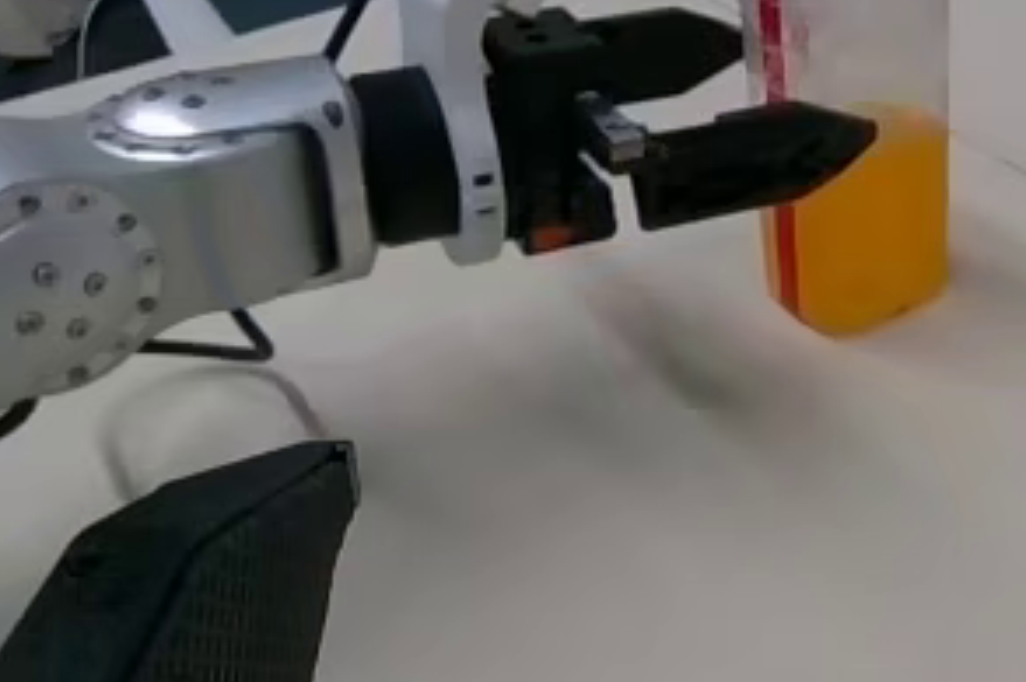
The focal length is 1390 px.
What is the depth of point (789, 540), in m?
0.364
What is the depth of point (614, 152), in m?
0.354
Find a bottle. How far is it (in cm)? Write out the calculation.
Location: (856, 78)
Opposite edges: (747, 68), (947, 68)
Size in pixels = 947 - 747 = 200 px
Real size ≈ 5.9 cm
Depth = focal length × real size / size in pixels = 1390 × 5.9 / 200 = 41.0 cm
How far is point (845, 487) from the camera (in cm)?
37.7
